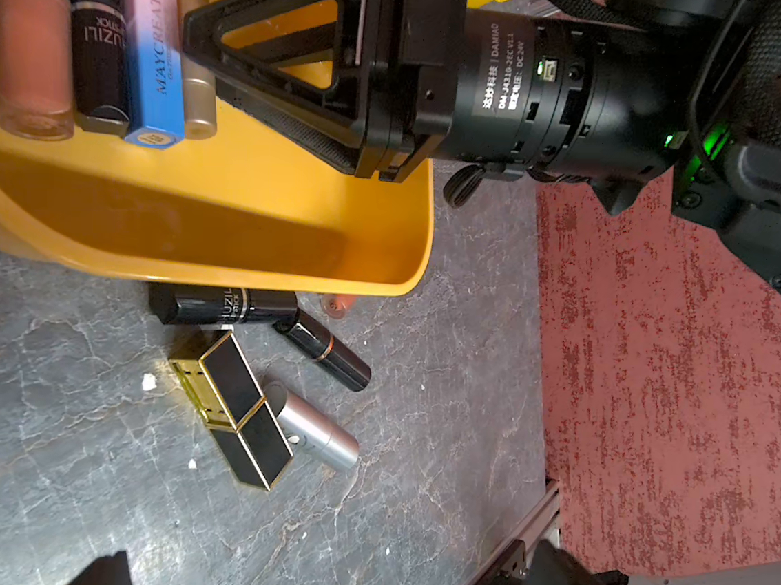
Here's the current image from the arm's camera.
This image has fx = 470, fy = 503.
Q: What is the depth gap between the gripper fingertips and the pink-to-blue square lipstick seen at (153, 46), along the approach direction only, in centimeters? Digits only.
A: 14.7
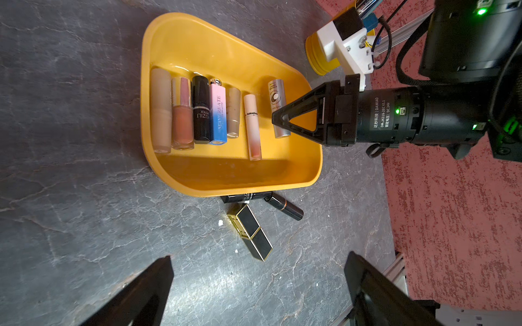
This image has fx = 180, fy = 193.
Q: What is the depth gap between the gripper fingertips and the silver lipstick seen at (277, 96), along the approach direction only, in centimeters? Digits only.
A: 20.5
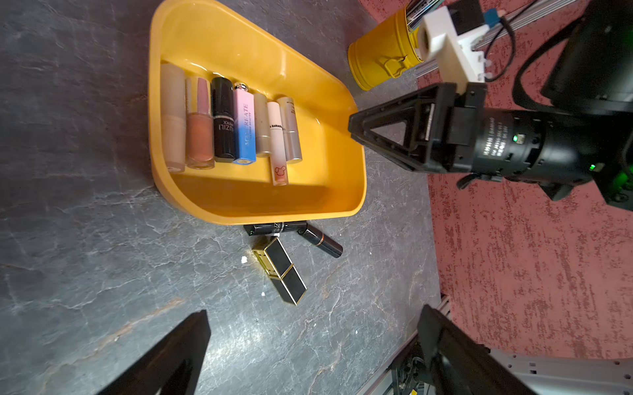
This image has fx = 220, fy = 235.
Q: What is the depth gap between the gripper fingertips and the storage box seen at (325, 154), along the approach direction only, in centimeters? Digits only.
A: 27.1
